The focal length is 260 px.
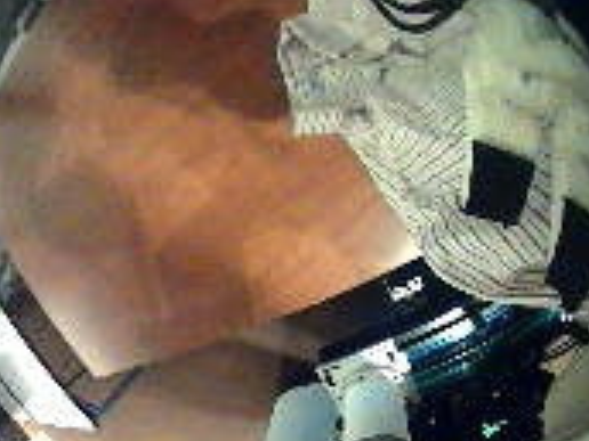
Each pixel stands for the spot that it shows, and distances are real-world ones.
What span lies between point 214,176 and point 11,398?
1.704 m

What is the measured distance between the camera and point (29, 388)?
0.474 m

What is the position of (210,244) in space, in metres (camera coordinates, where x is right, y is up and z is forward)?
(-0.099, -0.027, 0.298)

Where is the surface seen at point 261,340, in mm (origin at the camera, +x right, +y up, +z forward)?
(-132, -577, 1163)

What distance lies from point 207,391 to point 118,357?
1.228 meters

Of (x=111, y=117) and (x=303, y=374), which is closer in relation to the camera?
(x=111, y=117)

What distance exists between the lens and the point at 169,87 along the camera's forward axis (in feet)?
0.852

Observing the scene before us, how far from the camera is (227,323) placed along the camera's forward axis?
0.320 metres

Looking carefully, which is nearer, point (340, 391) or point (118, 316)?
point (118, 316)

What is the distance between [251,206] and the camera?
28.6 cm

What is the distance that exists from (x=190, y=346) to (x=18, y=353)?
755mm

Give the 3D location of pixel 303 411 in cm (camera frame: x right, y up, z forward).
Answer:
(9.5, -79.1, 92.5)

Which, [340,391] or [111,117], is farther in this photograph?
[340,391]

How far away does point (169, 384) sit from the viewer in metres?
1.294

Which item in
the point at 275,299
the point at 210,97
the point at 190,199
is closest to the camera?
the point at 210,97

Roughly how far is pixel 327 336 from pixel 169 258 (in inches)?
39.79

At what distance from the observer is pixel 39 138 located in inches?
10.66

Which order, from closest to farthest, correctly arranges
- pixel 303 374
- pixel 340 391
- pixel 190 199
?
1. pixel 190 199
2. pixel 340 391
3. pixel 303 374

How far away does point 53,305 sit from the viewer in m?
0.343

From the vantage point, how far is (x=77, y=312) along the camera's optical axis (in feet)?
1.115

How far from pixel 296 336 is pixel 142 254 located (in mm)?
1003

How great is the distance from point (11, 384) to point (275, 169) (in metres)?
1.447

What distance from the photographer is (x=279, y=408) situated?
1018 millimetres
